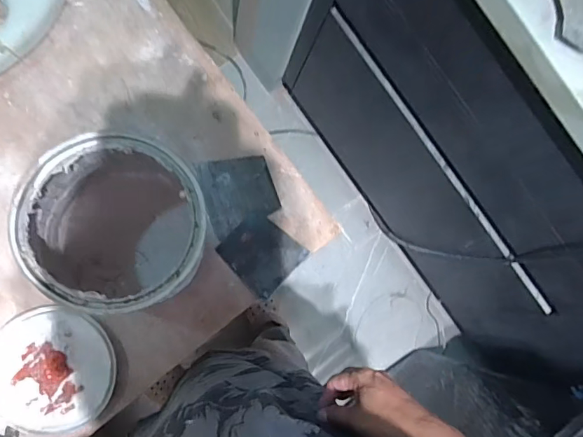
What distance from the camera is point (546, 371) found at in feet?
3.567

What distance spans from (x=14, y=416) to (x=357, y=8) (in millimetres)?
898

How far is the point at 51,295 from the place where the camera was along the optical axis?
0.372m

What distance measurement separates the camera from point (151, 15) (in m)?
0.620

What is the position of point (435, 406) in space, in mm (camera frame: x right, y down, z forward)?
(339, 448, 1049)

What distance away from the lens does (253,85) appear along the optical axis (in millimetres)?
1440

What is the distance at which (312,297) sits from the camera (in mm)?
1373

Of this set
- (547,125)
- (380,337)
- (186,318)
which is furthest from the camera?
(380,337)

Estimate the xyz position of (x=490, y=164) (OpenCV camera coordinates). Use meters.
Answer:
(0.367, -0.096, 0.869)

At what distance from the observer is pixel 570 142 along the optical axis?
66.6cm

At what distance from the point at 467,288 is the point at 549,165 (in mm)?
539

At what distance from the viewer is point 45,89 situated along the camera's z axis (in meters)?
0.579

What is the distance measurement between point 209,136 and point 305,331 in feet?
2.873

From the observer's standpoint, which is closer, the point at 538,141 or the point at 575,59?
the point at 575,59

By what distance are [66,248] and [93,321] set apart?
112 millimetres

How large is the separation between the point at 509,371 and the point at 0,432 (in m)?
1.190

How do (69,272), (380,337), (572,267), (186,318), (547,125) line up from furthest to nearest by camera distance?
(380,337) → (572,267) → (547,125) → (186,318) → (69,272)

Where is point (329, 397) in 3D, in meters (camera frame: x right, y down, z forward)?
(0.046, 0.221, 0.538)

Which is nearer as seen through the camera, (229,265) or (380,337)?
(229,265)

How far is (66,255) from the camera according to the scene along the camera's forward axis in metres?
0.483

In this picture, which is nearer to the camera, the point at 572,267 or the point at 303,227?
the point at 303,227

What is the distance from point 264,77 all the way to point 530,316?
995mm

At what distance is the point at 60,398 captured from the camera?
52.0 centimetres
